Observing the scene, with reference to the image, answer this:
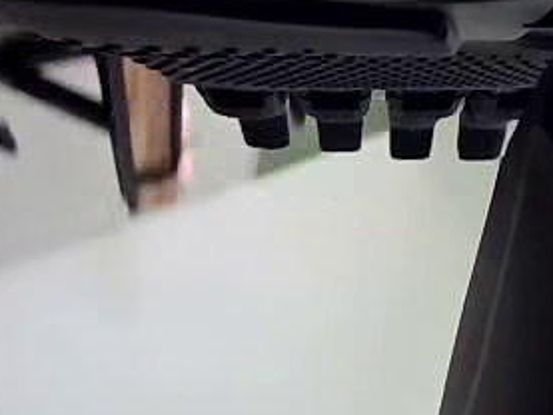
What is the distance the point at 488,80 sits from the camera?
3.38 inches

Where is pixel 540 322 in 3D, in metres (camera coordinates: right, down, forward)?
(0.025, 0.011, 0.054)

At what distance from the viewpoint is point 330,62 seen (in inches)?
3.03

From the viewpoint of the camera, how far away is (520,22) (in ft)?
0.18

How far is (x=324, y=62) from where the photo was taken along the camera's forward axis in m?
0.08

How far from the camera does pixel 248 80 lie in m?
0.09

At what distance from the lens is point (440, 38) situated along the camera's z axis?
0.06m

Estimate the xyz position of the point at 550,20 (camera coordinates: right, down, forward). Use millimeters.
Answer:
(26, -18, 54)

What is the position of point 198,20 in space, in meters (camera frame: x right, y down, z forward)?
(-0.008, -0.019, 0.062)

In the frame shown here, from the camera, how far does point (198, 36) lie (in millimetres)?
67

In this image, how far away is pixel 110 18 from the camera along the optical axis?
0.06 metres

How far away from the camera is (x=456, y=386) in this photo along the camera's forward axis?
0.250 ft
